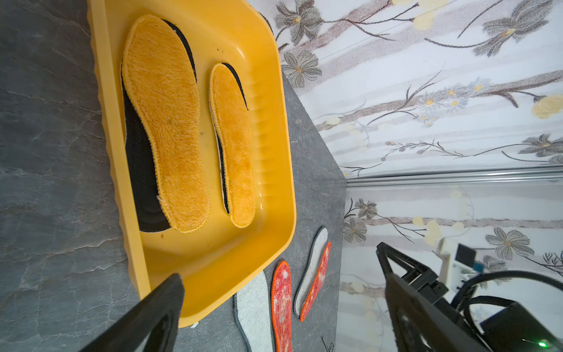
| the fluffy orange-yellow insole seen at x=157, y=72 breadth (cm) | 6.2 |
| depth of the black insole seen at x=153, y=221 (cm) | 21.0 |
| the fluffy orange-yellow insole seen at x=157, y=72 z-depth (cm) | 21.1 |
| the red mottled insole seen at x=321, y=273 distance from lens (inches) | 22.8 |
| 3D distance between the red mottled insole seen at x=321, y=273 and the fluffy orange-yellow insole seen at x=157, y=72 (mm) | 580 |
